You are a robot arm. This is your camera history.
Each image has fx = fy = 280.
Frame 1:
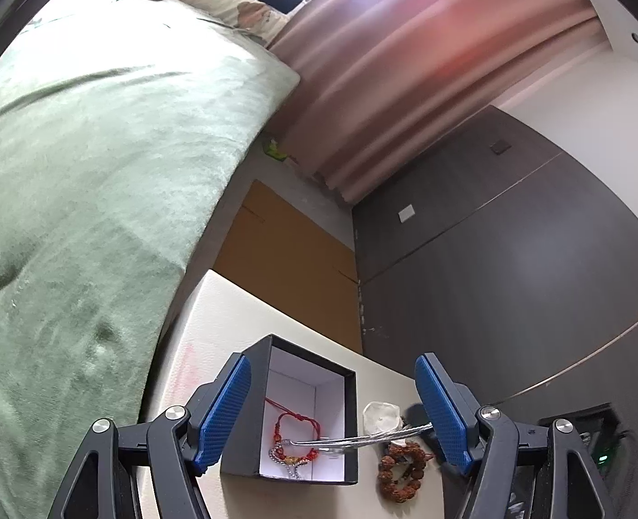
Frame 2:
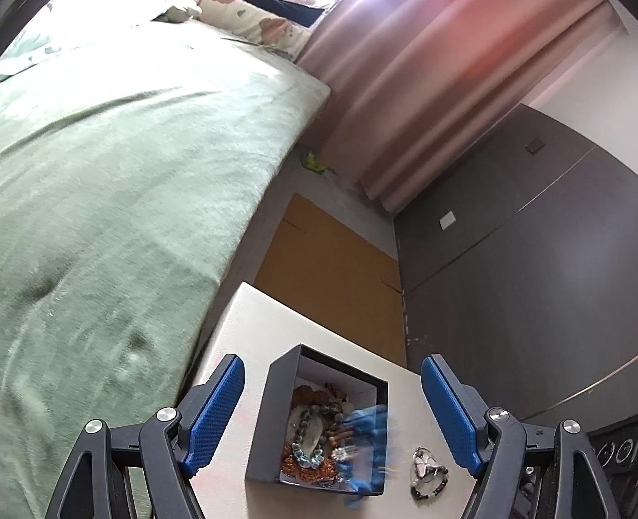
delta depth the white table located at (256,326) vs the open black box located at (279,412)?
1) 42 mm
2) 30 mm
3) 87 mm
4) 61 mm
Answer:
3)
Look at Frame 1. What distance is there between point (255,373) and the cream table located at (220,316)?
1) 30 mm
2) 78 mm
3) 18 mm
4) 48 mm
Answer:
2)
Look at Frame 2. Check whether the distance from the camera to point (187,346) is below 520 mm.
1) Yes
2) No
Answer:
1)
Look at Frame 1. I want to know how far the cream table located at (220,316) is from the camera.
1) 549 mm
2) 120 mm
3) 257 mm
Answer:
3)
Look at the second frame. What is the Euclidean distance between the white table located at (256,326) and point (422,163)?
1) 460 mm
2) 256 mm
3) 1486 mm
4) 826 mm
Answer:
3)
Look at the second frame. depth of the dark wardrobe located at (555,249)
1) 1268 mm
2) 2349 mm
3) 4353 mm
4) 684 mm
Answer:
4)
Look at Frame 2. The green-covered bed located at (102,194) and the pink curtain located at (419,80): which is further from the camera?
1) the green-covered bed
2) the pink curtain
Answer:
2)
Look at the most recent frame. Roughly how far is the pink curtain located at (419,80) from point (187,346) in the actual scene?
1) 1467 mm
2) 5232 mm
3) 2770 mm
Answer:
1)
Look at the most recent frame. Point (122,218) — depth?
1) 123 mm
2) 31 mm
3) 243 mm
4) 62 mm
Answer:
3)
